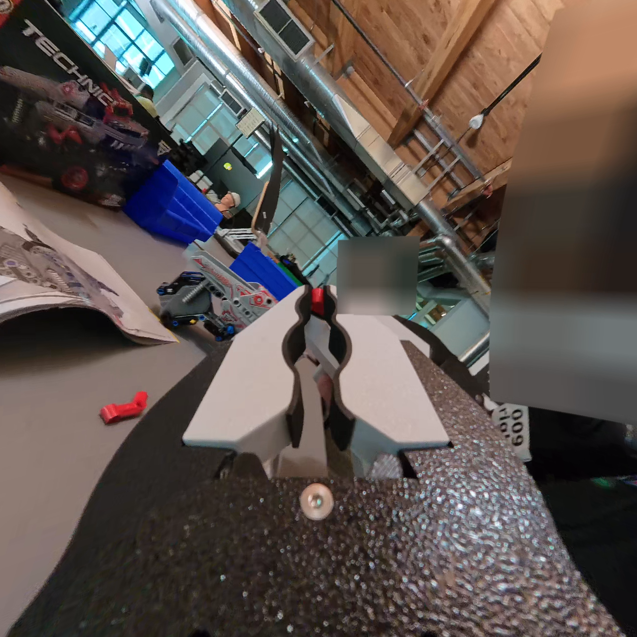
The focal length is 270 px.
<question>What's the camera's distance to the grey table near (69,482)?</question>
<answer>The grey table near (69,482) sits about 11 centimeters away.</answer>
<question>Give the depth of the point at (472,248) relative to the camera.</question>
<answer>Looks like 410 centimeters.</answer>
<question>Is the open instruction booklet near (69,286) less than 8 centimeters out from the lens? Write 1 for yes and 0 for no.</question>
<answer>0</answer>
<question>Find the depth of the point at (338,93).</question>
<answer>That's 329 centimeters.</answer>
